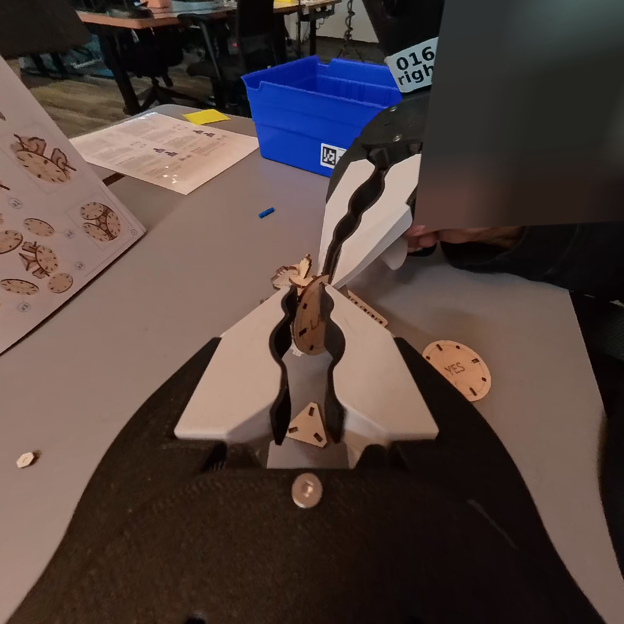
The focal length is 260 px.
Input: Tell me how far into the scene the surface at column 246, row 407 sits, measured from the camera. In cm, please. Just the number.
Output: 7.0
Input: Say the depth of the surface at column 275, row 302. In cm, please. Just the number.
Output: 11.5
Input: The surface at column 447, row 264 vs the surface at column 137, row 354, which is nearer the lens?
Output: surface at column 137, row 354
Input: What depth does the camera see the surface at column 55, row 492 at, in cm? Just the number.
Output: 15.3
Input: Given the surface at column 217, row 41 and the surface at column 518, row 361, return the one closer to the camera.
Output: surface at column 518, row 361
